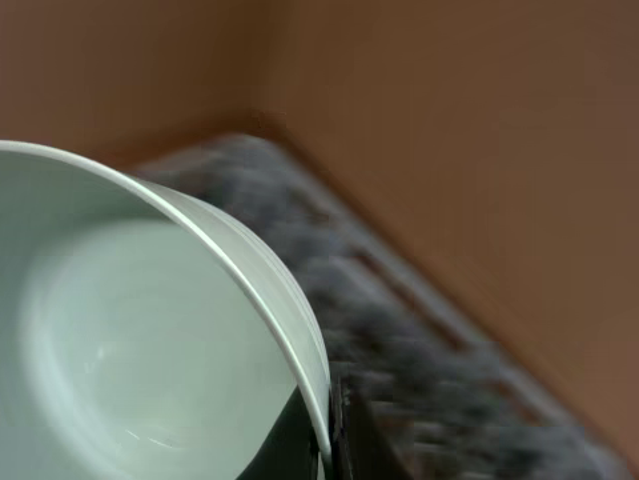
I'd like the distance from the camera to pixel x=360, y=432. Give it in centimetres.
Somewhere near 6.6 cm.
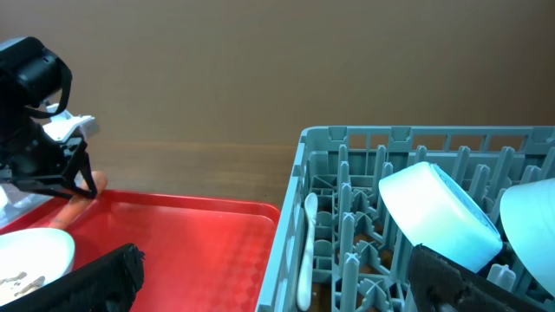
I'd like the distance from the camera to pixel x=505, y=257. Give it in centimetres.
Somewhere near 25.9 cm.
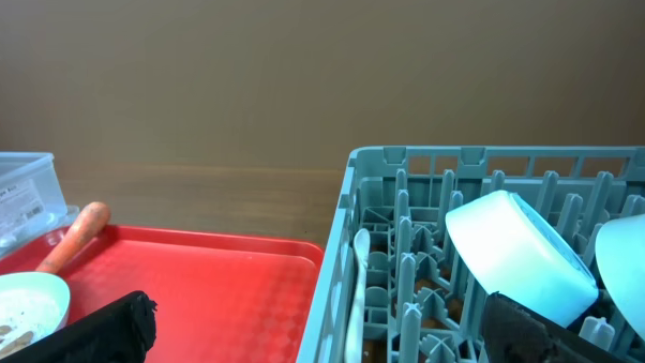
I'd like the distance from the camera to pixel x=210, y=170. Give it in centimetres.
Somewhere near 68.9 cm.
